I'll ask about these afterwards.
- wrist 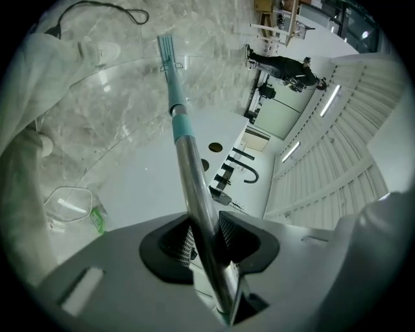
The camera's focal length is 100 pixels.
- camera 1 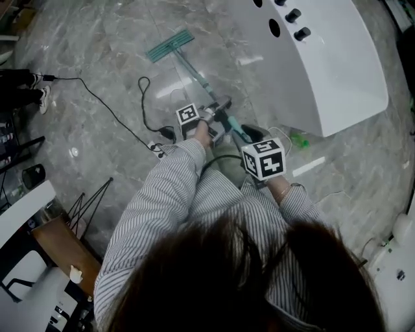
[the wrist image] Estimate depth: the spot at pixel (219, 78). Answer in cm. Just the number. 106.4
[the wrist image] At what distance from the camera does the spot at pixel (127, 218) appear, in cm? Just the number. 39.3
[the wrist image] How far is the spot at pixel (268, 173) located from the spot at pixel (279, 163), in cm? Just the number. 87.7
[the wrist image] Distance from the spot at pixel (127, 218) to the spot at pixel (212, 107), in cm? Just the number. 134.2
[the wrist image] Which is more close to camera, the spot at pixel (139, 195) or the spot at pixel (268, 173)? spot at pixel (139, 195)
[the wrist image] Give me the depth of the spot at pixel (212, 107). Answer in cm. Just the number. 113.5
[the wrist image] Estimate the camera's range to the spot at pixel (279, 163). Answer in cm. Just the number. 465.2
